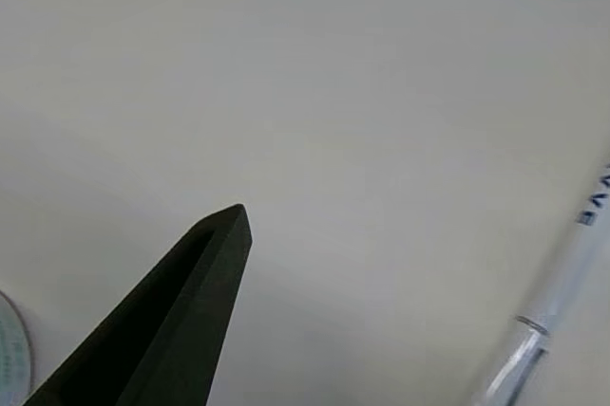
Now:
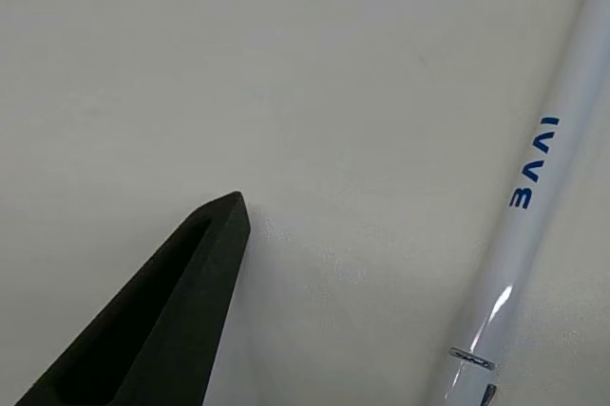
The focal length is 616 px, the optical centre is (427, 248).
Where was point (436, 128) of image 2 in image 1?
[492, 175]
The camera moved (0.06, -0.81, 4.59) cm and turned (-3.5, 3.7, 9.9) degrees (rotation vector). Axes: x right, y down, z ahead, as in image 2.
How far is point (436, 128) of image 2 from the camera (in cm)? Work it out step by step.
Match in image 1: (492, 175)
Lens distortion: small
With the camera's turn undone = (492, 175) rotated by (3.5, -3.7, -9.9) degrees = (436, 130)
Parallax in y = 130 − 128 = 2 px, too small to triangulate
Estimated depth ≈ 16.3 cm
